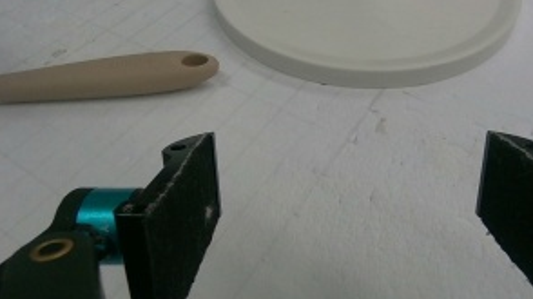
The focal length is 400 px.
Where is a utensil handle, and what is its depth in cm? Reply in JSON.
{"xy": [95, 78], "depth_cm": 20.4}
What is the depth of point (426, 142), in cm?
18.9
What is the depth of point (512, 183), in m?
0.091
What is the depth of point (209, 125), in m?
0.199
